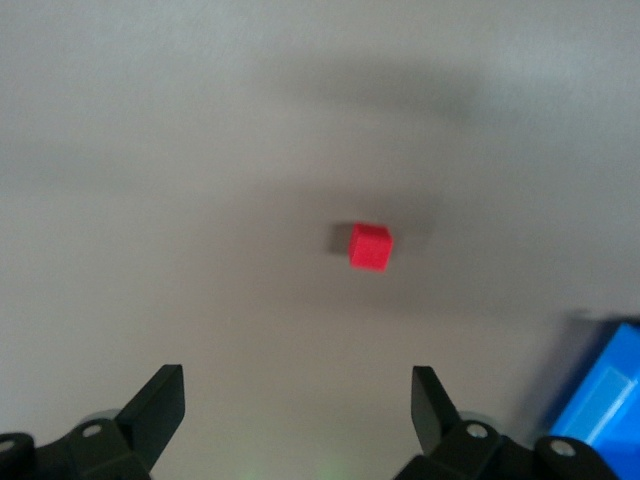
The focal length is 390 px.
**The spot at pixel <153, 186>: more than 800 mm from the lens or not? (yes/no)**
no

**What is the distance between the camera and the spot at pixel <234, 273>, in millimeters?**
Somewhere near 412 mm.

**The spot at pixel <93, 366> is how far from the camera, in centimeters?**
About 45.9 cm.

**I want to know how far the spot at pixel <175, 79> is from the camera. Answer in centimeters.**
32.8 cm from the camera.

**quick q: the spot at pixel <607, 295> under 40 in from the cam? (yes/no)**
yes

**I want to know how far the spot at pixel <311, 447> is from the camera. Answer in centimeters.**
Its depth is about 53.8 cm.

